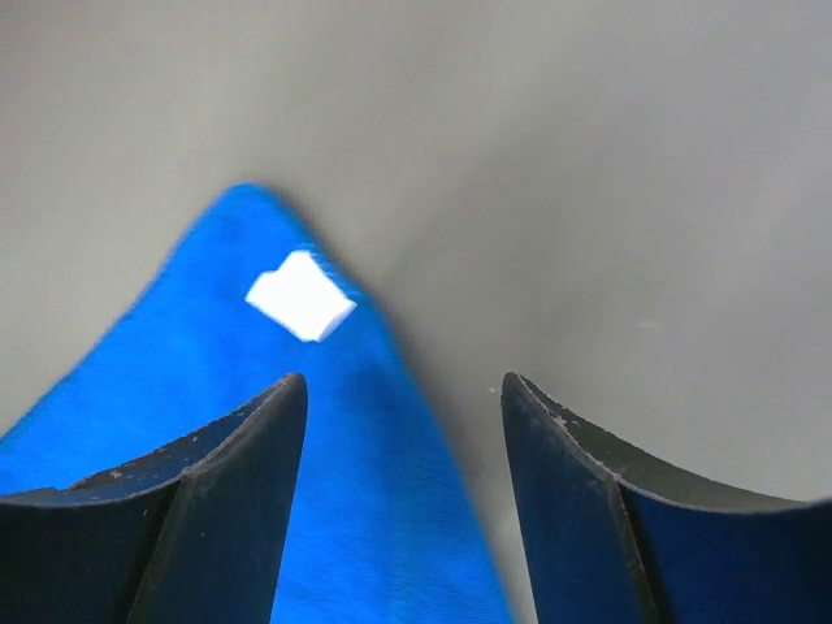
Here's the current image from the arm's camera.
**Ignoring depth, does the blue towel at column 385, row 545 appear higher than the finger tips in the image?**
no

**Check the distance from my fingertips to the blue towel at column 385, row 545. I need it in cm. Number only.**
6.2

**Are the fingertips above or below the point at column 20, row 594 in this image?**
above

